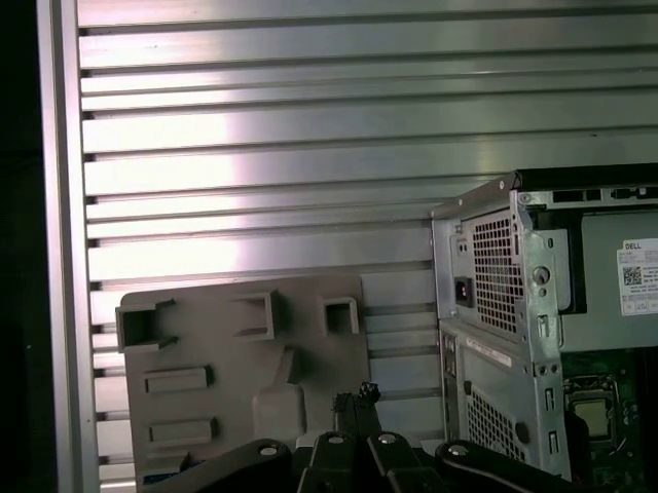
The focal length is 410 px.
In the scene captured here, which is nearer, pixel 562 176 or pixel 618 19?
pixel 562 176

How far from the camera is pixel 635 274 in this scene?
227mm

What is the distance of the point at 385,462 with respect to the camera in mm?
99

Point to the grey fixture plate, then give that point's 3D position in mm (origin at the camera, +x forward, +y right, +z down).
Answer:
(238, 359), at (365, -82, 98)

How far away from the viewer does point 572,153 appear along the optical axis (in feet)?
1.279

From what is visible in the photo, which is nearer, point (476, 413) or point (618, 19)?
point (476, 413)

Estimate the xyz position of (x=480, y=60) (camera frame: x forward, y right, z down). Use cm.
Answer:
(38.8, 14.6, -18.4)

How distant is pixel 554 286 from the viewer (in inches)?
8.34

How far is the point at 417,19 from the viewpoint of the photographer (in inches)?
15.21

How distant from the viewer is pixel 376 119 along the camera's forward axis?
1.256ft

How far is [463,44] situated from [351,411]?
37.1cm

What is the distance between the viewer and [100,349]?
1.210ft

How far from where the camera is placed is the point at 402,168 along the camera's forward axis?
38.2 cm

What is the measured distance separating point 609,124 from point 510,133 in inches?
3.93

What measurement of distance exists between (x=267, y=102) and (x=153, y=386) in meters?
0.277

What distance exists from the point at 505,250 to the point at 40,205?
4.249 ft

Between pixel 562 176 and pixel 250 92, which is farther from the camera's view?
pixel 250 92

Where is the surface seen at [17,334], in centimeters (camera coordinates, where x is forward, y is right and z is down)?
(114.6, -88.8, 23.8)
